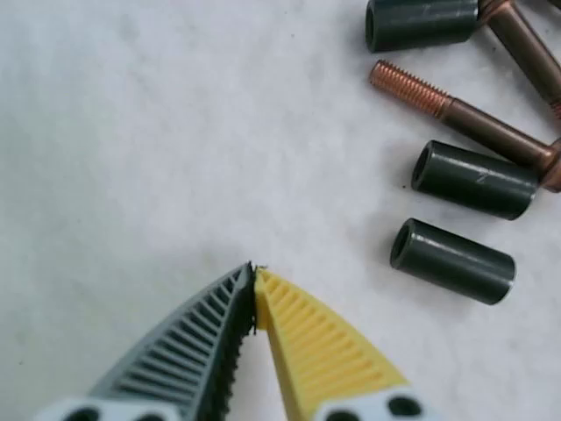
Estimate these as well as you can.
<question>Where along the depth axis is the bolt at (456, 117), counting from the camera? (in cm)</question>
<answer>14.1 cm</answer>
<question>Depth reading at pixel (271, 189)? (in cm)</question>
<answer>14.6 cm</answer>
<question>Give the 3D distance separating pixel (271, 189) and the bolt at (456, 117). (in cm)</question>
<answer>7.0 cm</answer>
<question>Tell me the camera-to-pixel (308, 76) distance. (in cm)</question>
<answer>15.2 cm</answer>
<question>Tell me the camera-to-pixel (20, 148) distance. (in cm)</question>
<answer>15.3 cm</answer>
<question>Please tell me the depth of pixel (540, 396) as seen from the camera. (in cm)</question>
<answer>13.0 cm</answer>
